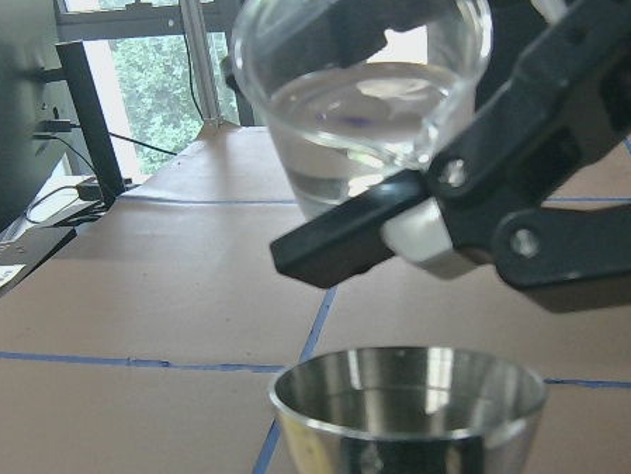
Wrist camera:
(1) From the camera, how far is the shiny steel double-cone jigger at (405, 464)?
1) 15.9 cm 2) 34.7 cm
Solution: 1) 15.9 cm
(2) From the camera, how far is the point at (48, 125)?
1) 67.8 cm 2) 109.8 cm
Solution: 2) 109.8 cm
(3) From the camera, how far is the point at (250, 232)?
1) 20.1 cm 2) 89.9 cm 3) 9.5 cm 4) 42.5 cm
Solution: 2) 89.9 cm
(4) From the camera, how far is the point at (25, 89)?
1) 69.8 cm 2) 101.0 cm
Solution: 2) 101.0 cm
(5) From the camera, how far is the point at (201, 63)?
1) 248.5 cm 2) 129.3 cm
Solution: 2) 129.3 cm
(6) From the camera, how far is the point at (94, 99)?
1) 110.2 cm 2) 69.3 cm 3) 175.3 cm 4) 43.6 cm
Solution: 1) 110.2 cm
